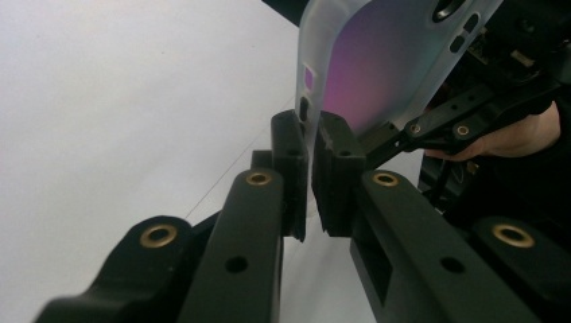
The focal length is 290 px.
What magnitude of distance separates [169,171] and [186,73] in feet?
0.424

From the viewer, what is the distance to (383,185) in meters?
0.073

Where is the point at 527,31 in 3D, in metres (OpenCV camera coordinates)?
(0.119, -0.064, 0.143)

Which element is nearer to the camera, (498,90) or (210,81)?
(498,90)

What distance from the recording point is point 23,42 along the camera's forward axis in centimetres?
26.2

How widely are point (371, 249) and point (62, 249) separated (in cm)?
20.6

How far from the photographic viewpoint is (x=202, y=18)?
39.3 cm

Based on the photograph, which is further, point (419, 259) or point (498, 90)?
point (498, 90)

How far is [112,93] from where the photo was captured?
27.0 cm

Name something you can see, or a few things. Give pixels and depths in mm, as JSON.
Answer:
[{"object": "case", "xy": [384, 63], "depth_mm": 139}]

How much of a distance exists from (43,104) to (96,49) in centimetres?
8.5

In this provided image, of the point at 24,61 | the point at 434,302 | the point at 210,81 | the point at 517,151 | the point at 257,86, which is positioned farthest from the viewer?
the point at 257,86

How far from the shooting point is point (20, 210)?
7.54 inches

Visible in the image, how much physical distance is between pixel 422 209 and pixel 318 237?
0.724 ft

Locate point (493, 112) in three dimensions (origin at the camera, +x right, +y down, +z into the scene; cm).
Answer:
(10.9, -2.6, 15.2)

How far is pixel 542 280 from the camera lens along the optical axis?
49 millimetres

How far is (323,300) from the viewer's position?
0.243 meters

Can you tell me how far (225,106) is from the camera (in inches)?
12.59
